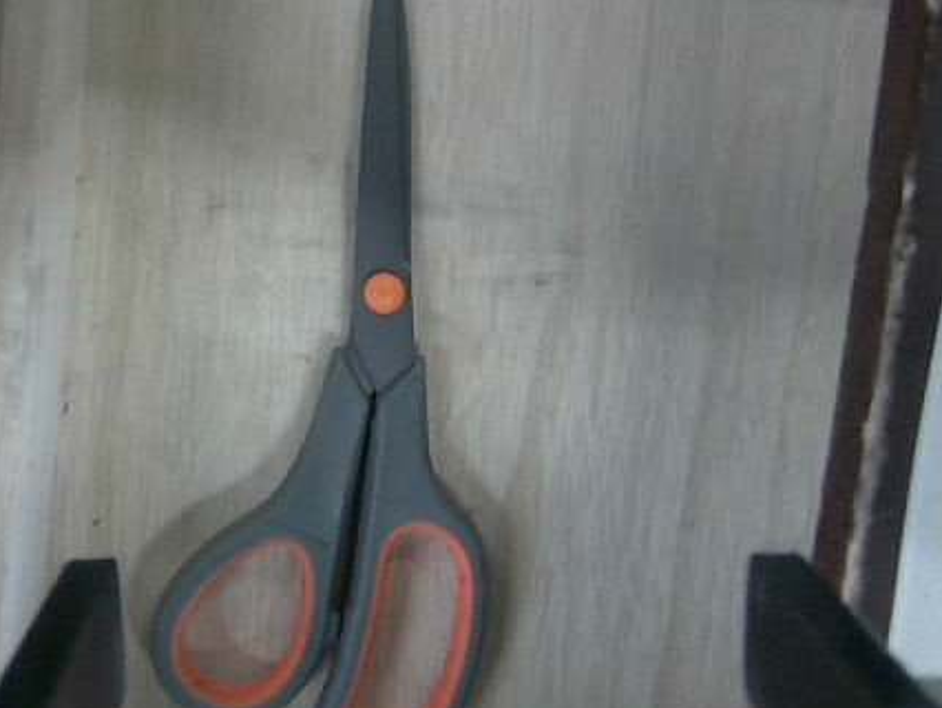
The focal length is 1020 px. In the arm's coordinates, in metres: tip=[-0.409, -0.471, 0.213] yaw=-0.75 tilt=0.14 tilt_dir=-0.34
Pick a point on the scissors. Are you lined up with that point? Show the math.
Scissors: at (368, 552)
Where the gripper would land: (353, 434)
Gap right in the image ≈ 0.003 m
Gap up in the image ≈ -0.028 m
Image right, in the arm's axes = (cos(yaw), sin(yaw)) = (cos(-0.75), sin(-0.75)) = (0.732, -0.682)
Image up, in the arm's axes = (-sin(yaw), cos(yaw)) = (0.682, 0.732)
Move = gap right × image right + gap up × image up = 0.003 × (0.732, -0.682) + (-0.028) × (0.682, 0.732) = (-0.017, -0.023) m
New position = tip + move = (-0.409, -0.471) + (-0.017, -0.023) = (-0.426, -0.494) m
Distance to move = √((-0.017)² + (-0.023)²) = 0.029 m
Lined up (within 0.02 m)? 0.029 ≥ 0.02, so no
